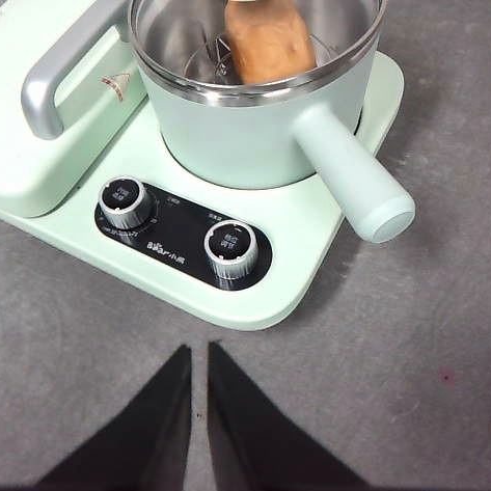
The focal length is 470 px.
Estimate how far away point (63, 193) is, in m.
0.34
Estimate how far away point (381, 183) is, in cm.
23.4
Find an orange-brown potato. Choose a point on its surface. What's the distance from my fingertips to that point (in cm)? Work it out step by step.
Where the fingertips would meet: at (201, 360), depth ≈ 12.3 cm
Orange-brown potato: at (266, 30), depth ≈ 28.6 cm
Forward = object depth − fingertip depth = 28.6 − 12.3 = 16.3 cm
Right of the fingertips ≈ 4.1 cm
Down from the fingertips ≈ -16.2 cm
Total distance = √(forward² + right² + down²) = √(16.3² + 4.1² + (-16.2)²) = 23.3 cm
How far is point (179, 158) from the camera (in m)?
0.34
